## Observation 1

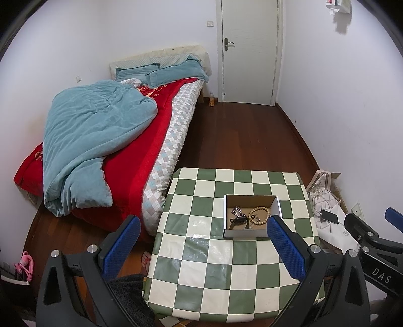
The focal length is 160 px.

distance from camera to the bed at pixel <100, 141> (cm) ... 58.9
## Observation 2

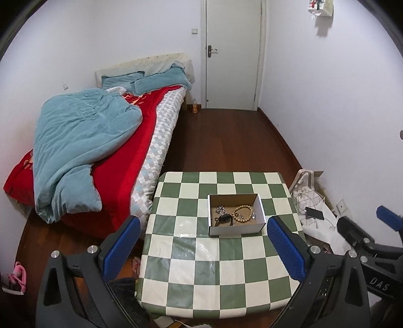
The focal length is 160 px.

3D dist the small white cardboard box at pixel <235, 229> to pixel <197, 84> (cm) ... 219.8
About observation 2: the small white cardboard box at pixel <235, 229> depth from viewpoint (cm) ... 44.7
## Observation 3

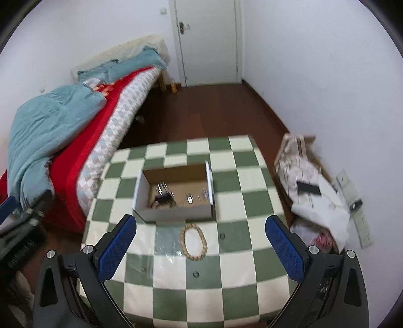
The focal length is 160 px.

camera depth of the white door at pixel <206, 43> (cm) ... 158.0
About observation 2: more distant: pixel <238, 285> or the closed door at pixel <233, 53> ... closed door at pixel <233, 53>
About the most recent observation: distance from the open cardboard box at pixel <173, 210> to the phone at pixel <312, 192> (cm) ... 68.6
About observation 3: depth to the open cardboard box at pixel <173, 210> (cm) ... 32.2
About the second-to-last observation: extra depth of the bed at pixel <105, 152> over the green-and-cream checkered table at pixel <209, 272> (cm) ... 25.8
